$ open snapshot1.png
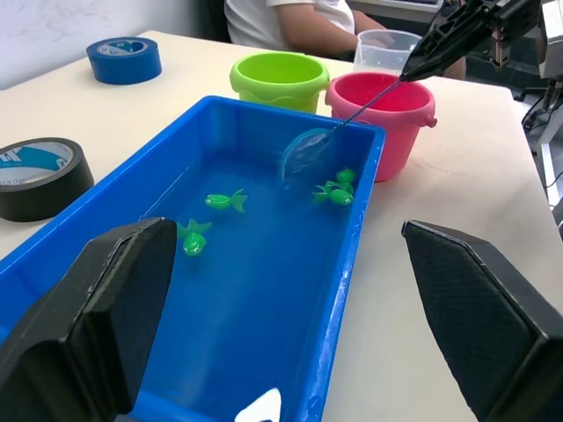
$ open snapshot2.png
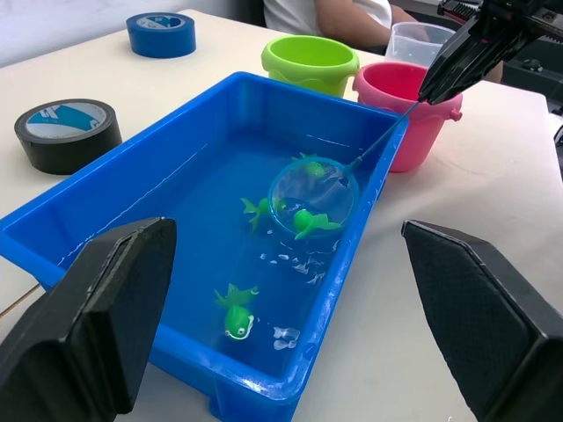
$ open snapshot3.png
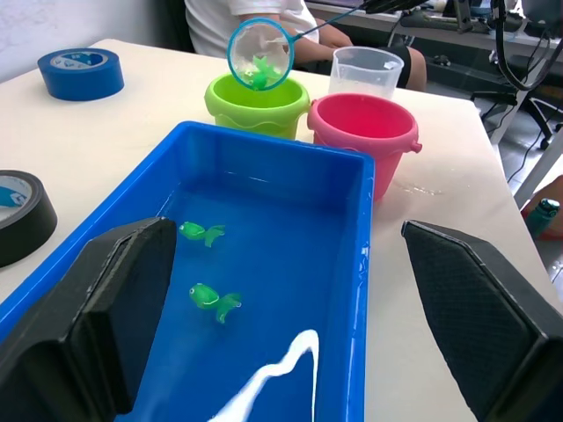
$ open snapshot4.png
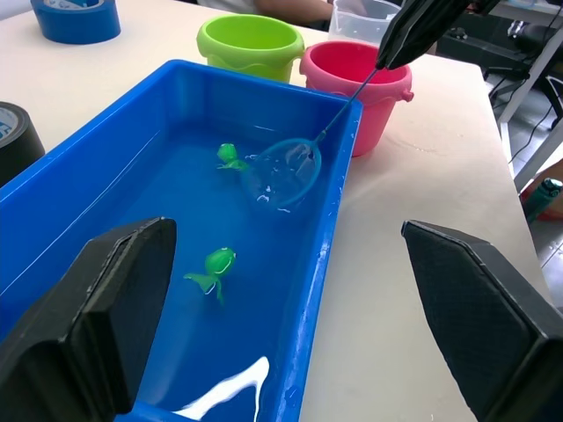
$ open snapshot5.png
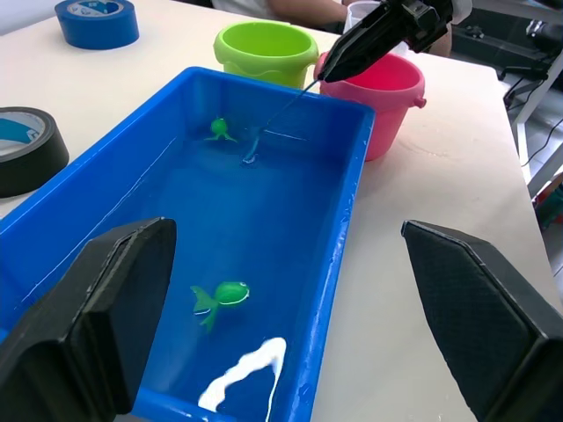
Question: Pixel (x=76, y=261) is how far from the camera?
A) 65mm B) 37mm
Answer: A)

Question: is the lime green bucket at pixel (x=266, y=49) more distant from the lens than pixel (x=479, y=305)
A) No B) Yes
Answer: B)

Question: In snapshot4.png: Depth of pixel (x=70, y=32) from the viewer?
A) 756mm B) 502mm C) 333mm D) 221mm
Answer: B)

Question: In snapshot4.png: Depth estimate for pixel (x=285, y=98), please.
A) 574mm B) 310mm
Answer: B)

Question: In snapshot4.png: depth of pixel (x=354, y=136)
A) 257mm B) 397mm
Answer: A)

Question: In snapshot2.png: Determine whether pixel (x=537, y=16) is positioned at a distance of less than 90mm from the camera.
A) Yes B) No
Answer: B)

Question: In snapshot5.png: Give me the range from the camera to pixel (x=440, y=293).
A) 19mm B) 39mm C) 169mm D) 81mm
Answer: D)

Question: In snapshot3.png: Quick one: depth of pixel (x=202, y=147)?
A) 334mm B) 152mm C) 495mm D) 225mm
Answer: A)

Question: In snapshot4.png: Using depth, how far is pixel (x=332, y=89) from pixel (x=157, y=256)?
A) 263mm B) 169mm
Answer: A)

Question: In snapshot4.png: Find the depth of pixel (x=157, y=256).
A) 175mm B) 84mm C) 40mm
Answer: B)

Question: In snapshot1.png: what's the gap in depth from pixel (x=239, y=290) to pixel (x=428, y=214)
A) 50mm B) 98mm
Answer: B)

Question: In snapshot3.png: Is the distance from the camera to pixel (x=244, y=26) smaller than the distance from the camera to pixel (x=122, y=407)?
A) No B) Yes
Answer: A)

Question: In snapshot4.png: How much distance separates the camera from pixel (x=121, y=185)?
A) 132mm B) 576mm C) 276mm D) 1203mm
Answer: C)

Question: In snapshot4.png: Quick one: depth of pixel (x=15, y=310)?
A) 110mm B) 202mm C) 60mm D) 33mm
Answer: B)

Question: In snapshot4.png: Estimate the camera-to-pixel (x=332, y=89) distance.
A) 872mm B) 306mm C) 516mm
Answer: B)

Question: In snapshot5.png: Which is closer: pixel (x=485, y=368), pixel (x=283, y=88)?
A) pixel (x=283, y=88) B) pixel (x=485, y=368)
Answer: B)

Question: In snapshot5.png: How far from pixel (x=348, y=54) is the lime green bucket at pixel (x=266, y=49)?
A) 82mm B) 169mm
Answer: B)

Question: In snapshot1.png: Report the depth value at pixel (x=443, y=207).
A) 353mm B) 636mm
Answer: A)

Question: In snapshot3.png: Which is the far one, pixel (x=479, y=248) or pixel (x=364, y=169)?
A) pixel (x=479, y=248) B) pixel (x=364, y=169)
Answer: B)

